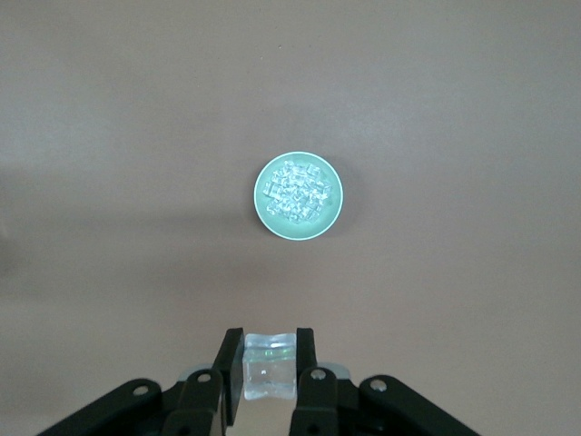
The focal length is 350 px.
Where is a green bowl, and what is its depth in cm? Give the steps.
Location: (262, 213)
Opposite edges: (253, 196), (343, 196)
Size in the image = 343 - 253 = 90 px
Actual size ≈ 13.8 cm
Depth = focal length · actual size / size in the image = 350 · 13.8 / 90 = 53.7 cm
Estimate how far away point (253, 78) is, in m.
0.56
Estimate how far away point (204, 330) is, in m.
0.63
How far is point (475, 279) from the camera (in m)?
0.60
